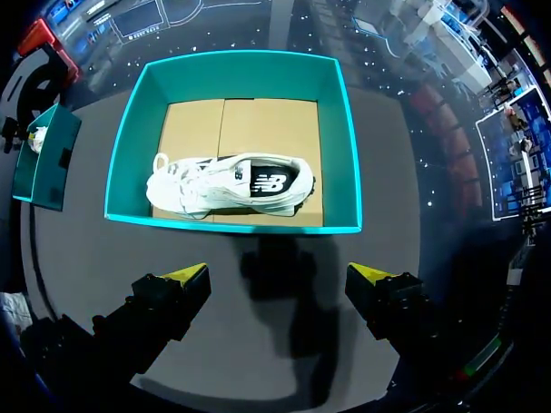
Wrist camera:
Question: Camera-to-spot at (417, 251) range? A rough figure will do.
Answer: 38 cm

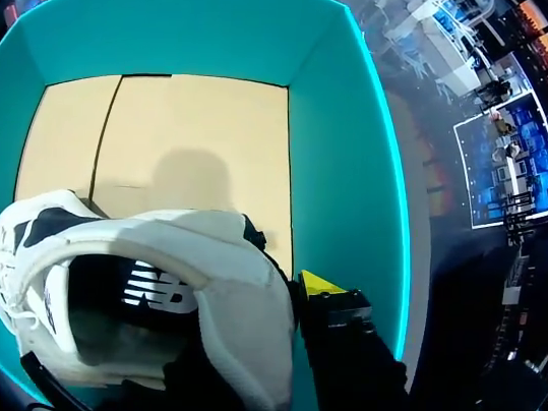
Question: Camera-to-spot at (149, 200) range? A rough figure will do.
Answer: 18 cm

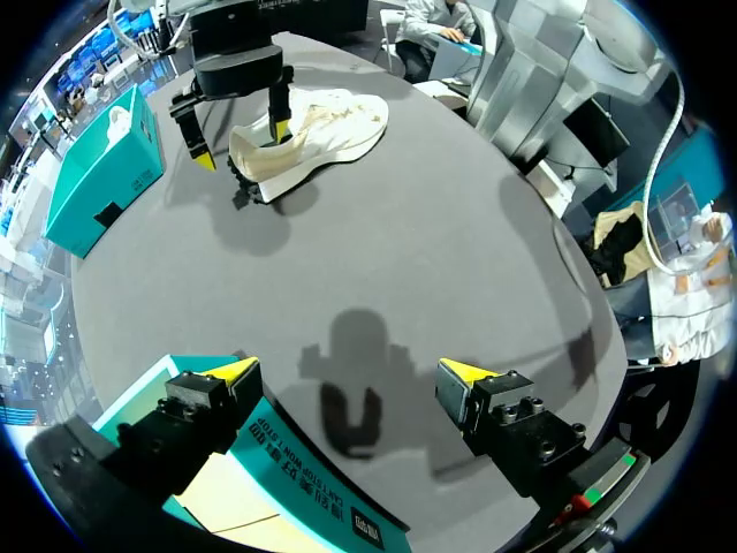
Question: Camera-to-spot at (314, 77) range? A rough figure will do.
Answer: 46 cm

